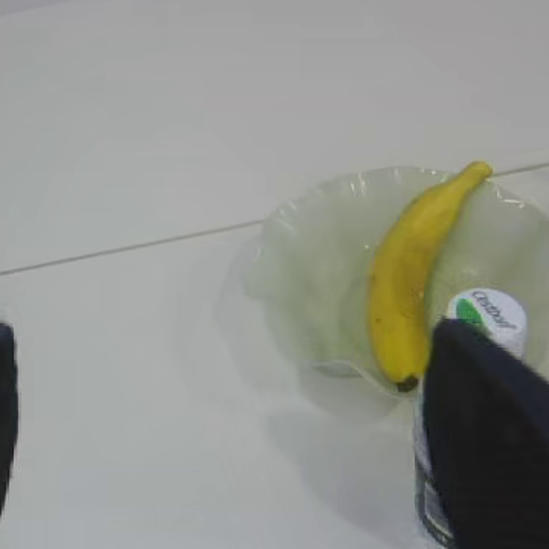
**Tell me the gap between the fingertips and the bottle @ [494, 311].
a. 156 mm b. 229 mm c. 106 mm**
b. 229 mm

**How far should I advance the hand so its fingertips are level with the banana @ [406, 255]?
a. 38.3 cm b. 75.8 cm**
a. 38.3 cm

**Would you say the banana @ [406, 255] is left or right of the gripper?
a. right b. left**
a. right

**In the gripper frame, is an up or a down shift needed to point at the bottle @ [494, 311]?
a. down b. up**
a. down

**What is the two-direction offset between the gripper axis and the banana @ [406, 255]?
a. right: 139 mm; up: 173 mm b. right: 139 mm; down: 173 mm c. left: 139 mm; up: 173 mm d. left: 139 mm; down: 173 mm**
b. right: 139 mm; down: 173 mm

